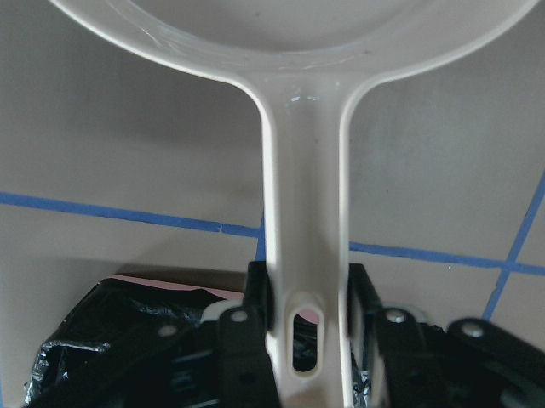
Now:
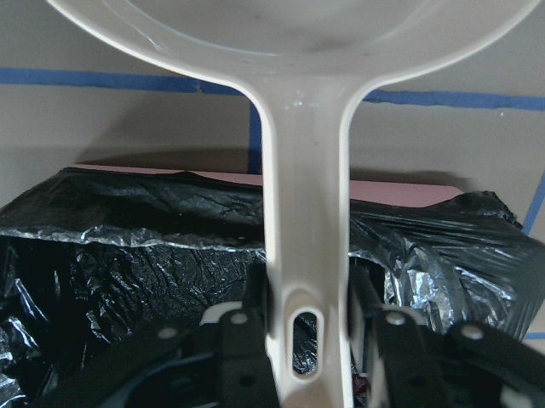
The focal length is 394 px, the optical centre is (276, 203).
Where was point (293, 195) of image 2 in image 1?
moved
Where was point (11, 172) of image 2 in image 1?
[65, 275]
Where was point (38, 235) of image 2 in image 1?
[96, 349]
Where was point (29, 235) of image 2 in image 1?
[89, 348]
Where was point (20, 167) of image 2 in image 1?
[73, 273]
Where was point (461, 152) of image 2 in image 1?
[417, 292]
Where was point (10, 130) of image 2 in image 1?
[72, 245]
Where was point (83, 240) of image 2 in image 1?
hidden
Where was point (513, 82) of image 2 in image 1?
[458, 245]
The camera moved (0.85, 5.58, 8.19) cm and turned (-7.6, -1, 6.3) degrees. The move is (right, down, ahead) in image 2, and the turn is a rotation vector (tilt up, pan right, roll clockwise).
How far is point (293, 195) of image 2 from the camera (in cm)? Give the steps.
Same point in image 1: it moved, so can't triangulate
Depth by eye ~ 13.8 cm
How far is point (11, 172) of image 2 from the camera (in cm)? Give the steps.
Same point in image 1: (65, 275)
Lens distortion: small
With the camera's turn undone = (65, 275) rotated by (7.6, 1, -6.3) degrees = (84, 243)
Parallax in x = 84 - 11 = 73 px
Pixels from centre = 84 - 276 = -192 px
Depth = (focal length * move right - pixels from centre * move ahead) / parallax = (394 * 0.85 - (-192) * 8.19) / 73 = (334.9 - (-1572.48)) / 73 = 1907.38 / 73 = 26.1 cm
